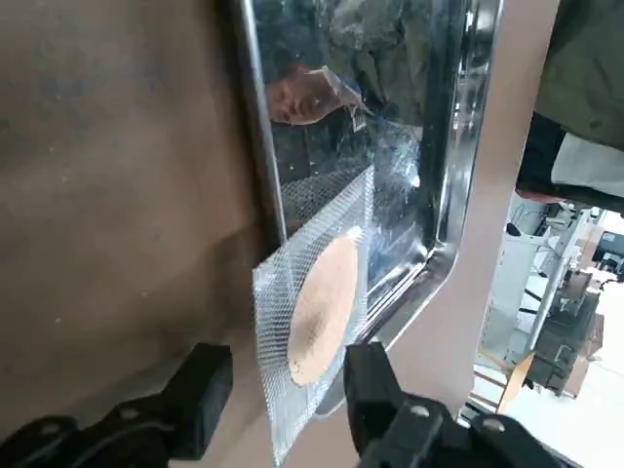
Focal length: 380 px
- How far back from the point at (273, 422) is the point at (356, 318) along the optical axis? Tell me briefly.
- The point at (356, 318) is 8.8 centimetres farther back.
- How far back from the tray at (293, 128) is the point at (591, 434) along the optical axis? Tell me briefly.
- The point at (591, 434) is 322.8 centimetres farther back.
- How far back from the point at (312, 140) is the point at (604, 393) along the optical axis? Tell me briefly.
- The point at (604, 393) is 341.0 centimetres farther back.
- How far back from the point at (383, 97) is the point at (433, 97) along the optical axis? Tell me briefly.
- The point at (433, 97) is 4.1 centimetres farther back.
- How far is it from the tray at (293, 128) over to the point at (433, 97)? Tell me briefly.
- 13.1 centimetres
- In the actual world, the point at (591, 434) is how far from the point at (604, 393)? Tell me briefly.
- Straight line: 43.9 centimetres.
